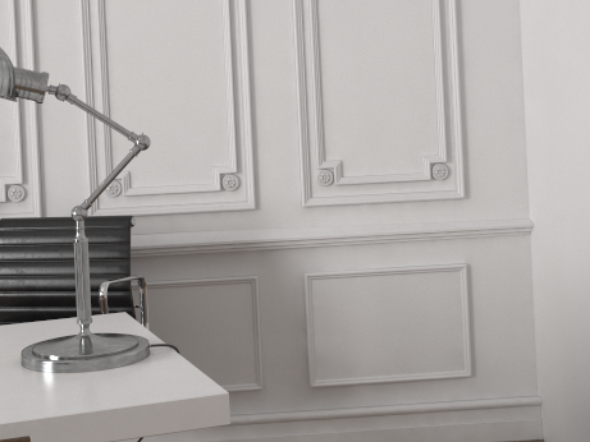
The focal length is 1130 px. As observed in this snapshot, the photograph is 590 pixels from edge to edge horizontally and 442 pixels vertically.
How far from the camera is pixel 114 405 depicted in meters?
2.04

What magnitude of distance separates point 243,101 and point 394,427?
1292mm

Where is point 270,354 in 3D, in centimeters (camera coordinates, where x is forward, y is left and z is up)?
(413, 9, -47)

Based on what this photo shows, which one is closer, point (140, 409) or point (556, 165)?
point (140, 409)

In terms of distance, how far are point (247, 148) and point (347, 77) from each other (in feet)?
1.45

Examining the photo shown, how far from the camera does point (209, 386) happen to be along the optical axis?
2.15 meters

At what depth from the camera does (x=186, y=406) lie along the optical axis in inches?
81.7

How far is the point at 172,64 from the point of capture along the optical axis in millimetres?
3989

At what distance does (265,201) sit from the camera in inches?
160

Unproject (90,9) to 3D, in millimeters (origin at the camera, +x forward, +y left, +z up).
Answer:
(3946, 727, 749)

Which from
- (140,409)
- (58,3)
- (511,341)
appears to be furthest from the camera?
(511,341)

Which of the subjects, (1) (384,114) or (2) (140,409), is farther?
(1) (384,114)

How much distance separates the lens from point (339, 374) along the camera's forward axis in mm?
4145

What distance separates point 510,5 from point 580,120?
0.55 meters

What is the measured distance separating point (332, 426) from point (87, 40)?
163 cm

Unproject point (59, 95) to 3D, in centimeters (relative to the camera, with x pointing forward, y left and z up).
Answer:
(235, 49, 26)

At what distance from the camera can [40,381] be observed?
2.24 meters

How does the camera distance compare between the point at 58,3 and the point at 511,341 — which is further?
the point at 511,341

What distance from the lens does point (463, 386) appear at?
13.8 feet

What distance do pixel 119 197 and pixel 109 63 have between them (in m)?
0.48

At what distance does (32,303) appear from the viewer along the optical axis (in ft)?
12.1

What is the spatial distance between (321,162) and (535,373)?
3.61 ft

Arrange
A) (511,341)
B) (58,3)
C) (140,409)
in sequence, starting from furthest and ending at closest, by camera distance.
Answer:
(511,341) → (58,3) → (140,409)
